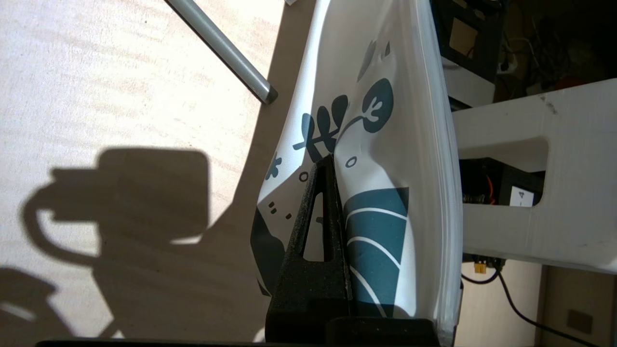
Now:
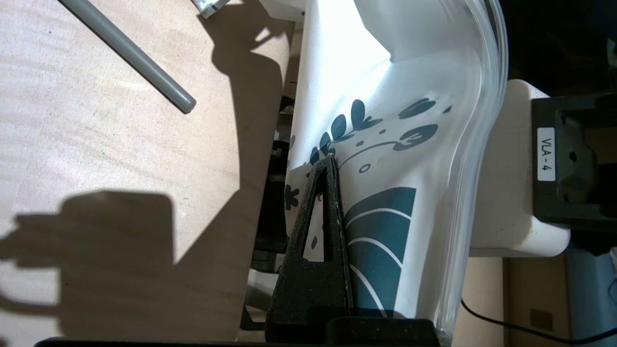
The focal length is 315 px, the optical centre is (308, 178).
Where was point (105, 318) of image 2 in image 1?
[189, 304]
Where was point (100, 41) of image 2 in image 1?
[190, 30]
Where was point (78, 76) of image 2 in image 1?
[169, 67]
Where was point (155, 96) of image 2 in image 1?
[239, 87]
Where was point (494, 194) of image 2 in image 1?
[578, 206]
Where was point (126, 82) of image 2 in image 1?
[212, 73]
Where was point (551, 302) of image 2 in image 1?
[593, 305]
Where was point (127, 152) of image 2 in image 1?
[212, 144]
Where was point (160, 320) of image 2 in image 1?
[236, 309]
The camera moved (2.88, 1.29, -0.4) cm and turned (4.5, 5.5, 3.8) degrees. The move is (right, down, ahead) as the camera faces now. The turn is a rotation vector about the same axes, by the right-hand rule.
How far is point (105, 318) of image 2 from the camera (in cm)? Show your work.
Match in image 1: (189, 304)
Lens distortion: small
Without the rotation = (189, 304) rotated by (-4.5, -5.5, -3.8) degrees = (158, 349)
Parallax in x = 158 − 105 = 53 px
Pixels from centre = 158 − 308 = -150 px
Depth = (focal length × move right − pixels from centre × move ahead) ÷ parallax = (315 × 2.88 − (-150) × (-0.4)) ÷ 53 = (907.2 − 60) ÷ 53 = 847.2 ÷ 53 = 16.0 cm
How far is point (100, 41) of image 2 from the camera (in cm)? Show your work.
Match in image 1: (190, 30)
Lens distortion: small
Without the rotation = (190, 30) rotated by (-4.5, -5.5, -3.8) degrees = (150, 63)
Parallax in x = 150 − 100 = 50 px
Pixels from centre = 150 − 308 = -158 px
Depth = (focal length × move right − pixels from centre × move ahead) ÷ parallax = (315 × 2.88 − (-158) × (-0.4)) ÷ 50 = (907.2 − 63.2) ÷ 50 = 844 ÷ 50 = 16.9 cm
